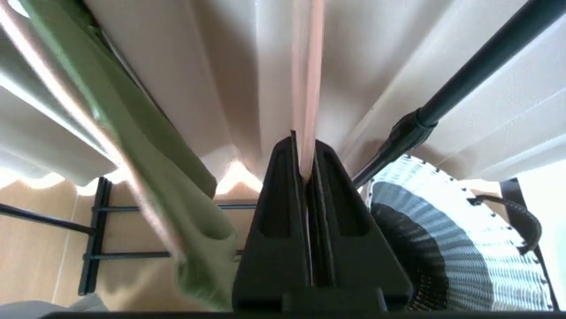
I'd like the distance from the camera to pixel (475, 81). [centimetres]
roughly 21.3 cm
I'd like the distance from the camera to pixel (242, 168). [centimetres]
roughly 110.1 cm
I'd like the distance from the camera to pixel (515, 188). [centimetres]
roughly 110.5 cm
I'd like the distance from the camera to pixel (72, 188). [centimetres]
roughly 107.0 cm
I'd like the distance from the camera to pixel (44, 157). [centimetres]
roughly 81.4 cm
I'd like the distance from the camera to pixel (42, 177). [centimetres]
roughly 104.9 cm
